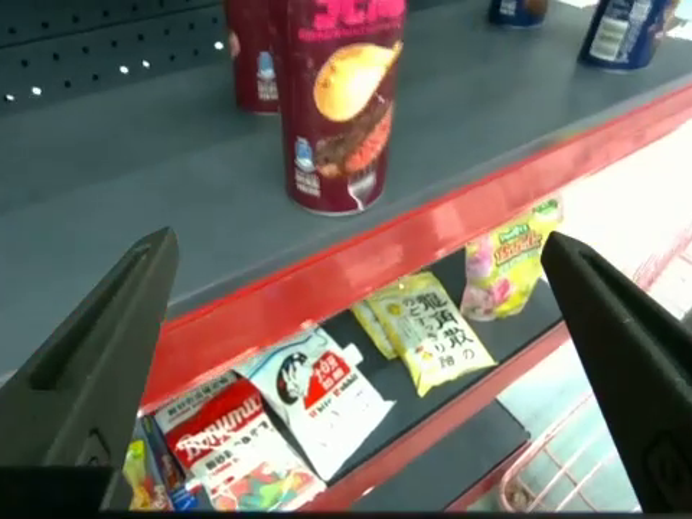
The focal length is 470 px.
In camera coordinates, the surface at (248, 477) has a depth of 565 millimetres.
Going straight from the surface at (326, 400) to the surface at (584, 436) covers 768 millimetres.
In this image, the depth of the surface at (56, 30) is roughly 393 millimetres.
